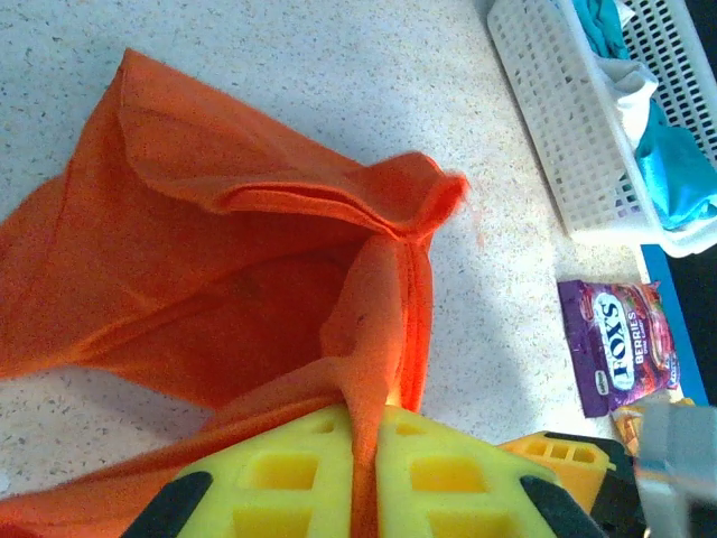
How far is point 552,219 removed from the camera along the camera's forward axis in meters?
0.474

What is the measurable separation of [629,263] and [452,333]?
0.303 metres

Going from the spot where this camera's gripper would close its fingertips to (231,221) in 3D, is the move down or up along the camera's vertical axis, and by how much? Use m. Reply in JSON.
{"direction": "up", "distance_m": 0.063}

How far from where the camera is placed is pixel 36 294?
0.224 m

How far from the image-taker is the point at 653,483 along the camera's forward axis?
132 millimetres

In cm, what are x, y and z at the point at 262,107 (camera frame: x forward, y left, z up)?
(32.9, 7.2, 12.2)

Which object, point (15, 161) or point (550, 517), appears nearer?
point (550, 517)

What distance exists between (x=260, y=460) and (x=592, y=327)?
44.7 centimetres

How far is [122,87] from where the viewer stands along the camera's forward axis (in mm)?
258

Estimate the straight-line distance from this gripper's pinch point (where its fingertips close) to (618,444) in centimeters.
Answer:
19.4

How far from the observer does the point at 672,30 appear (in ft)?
1.686

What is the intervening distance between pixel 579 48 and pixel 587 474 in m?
0.347

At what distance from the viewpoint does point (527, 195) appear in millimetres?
460

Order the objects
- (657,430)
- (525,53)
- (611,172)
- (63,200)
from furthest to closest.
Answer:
(525,53) → (611,172) → (63,200) → (657,430)

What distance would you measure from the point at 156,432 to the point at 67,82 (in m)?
0.219

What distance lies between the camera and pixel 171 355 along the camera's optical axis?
0.830 ft

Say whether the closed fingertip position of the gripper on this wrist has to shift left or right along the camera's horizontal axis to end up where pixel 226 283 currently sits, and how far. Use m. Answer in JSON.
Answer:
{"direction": "left", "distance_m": 0.083}

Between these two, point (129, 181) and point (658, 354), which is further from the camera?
point (658, 354)

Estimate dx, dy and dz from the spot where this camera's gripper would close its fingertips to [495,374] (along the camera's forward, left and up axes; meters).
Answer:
(0.292, -0.120, -0.060)

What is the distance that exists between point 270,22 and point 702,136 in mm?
510

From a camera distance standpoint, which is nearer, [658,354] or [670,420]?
[670,420]

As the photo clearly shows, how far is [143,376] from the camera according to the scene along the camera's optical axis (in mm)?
248

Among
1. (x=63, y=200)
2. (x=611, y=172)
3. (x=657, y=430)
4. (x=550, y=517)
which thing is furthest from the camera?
(x=611, y=172)

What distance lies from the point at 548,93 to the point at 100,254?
16.49 inches

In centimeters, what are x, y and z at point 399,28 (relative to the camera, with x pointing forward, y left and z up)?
(42.0, -4.0, 23.2)

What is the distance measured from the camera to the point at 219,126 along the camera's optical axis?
273mm

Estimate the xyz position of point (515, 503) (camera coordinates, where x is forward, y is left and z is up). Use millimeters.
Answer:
(56, -20, -31)
